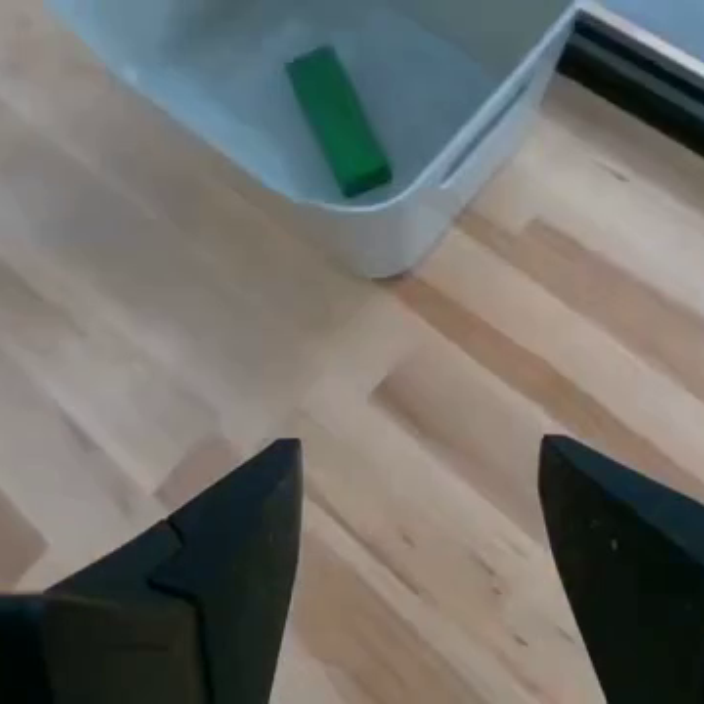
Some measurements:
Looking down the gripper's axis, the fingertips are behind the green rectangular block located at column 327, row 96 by 0.232 m.
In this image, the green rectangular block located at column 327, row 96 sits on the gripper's left.
